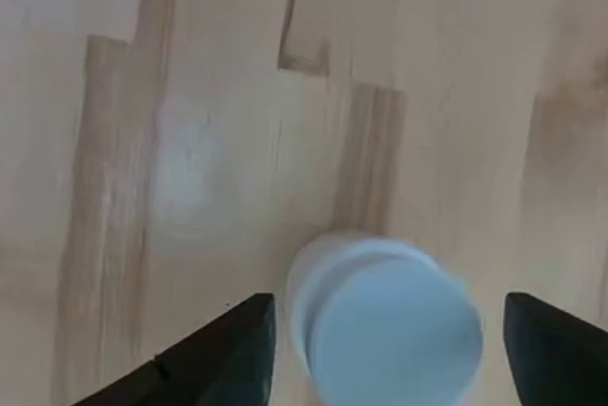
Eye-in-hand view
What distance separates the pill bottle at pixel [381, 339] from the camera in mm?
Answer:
96 mm
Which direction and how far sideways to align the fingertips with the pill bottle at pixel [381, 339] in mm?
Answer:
6 mm to the left
